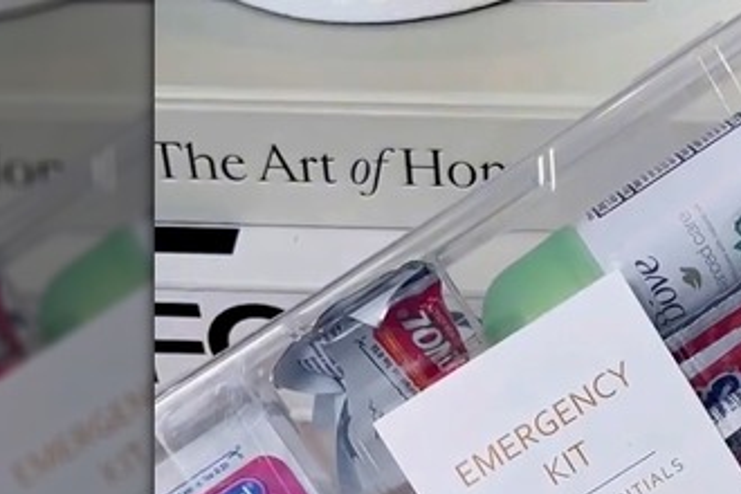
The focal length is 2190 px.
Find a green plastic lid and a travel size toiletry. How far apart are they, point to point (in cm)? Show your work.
Green plastic lid: pixel (537, 284), depth ≈ 61.7 cm
Travel size toiletry: pixel (694, 218), depth ≈ 60.8 cm
Offset in the image plane ≈ 4.7 cm
Depth offset = 61.7 - 60.8 = 0.9 cm
Distance = √(offset in the image plane² + depth offset²) = √(4.7² + 0.9²) = 4.8 cm
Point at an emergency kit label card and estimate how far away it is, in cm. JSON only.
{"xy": [571, 465], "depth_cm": 61.4}
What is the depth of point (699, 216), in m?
0.608
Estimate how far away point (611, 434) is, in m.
0.612
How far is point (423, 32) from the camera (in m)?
0.648
